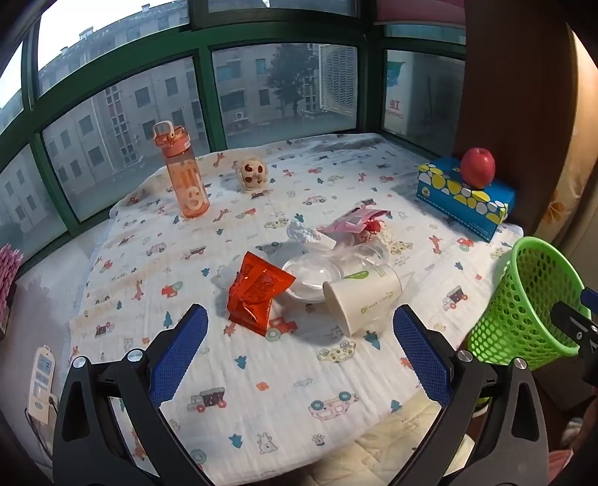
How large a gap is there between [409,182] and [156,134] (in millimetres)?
624

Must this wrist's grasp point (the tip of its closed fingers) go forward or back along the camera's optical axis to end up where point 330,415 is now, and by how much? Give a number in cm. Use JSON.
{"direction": "forward", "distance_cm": 6.9}

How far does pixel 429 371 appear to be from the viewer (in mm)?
69

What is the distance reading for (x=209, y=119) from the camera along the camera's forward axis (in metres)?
0.593

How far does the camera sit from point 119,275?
0.376 metres

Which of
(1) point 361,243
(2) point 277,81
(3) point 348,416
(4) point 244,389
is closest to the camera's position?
(3) point 348,416

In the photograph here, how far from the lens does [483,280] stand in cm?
30.1

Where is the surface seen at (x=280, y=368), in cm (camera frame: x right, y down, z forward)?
(-2.4, 15.5, 25.1)

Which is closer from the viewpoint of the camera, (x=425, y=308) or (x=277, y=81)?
(x=425, y=308)

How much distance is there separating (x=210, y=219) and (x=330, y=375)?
405mm

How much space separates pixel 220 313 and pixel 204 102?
0.598 m

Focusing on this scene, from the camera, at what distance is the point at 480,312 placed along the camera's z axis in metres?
0.262

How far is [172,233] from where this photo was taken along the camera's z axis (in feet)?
1.526

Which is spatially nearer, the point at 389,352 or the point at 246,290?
the point at 389,352

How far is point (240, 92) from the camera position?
59.8 centimetres

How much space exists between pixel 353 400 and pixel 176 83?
0.815 m

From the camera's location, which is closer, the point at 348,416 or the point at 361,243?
the point at 348,416

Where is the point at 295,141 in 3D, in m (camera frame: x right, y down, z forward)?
(-0.020, -0.355, 0.767)

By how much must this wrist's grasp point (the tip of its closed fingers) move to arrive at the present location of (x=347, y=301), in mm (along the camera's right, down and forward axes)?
(51, 31, 112)

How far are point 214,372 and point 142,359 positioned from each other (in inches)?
9.04

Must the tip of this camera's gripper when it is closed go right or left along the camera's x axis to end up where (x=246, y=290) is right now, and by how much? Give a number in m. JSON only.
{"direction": "left", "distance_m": 0.073}

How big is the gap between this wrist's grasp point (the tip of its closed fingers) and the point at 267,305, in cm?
18.1

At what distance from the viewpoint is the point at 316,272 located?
1.109 feet

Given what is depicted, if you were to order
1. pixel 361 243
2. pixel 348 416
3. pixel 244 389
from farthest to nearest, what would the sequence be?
pixel 361 243, pixel 244 389, pixel 348 416

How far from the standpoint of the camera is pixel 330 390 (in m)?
0.223

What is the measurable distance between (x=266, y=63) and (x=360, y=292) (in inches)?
28.52

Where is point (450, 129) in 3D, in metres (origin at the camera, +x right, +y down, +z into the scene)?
(0.853, -0.635, 0.992)
